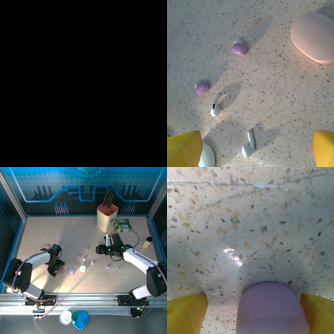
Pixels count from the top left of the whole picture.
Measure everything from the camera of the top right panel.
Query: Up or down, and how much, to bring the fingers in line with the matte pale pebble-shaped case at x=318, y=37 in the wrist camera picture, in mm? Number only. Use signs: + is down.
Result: -40
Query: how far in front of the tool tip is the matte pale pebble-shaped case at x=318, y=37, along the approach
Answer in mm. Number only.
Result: 94
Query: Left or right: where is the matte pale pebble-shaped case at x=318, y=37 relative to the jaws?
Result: right
